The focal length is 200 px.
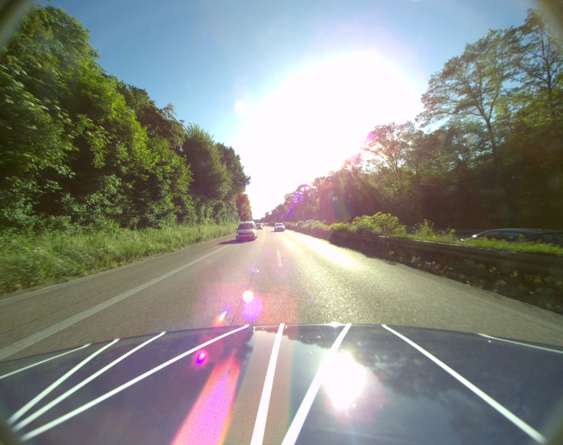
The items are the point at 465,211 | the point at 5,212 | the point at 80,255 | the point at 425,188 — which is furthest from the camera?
the point at 425,188

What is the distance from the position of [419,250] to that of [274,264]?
16.8 feet

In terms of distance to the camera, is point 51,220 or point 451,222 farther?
point 451,222

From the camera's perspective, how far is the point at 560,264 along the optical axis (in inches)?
132

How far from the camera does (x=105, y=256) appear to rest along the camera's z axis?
7.91 m

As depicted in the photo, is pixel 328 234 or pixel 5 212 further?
pixel 328 234

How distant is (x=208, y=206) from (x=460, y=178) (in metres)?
34.0

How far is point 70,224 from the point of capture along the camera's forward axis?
10.8 meters

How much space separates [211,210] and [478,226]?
115ft

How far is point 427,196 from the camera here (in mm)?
25239

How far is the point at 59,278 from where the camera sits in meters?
6.02

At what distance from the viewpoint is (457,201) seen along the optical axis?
81.0 feet

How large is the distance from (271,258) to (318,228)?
38.9 ft

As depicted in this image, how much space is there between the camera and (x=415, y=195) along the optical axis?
3014cm

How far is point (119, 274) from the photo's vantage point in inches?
283

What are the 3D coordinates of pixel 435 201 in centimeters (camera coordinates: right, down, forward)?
(2133, -329, 2758)

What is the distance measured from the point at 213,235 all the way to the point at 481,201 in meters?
28.1

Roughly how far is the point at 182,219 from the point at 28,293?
1902 cm

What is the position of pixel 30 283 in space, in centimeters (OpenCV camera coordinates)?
(-669, 157, 525)

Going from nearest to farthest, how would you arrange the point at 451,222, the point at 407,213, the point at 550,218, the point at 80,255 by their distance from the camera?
the point at 80,255 → the point at 550,218 → the point at 451,222 → the point at 407,213

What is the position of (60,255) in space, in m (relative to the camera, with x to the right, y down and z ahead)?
(-7.77, 1.08, 6.92)

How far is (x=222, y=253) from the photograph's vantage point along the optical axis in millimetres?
11568

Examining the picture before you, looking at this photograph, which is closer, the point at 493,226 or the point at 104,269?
the point at 104,269
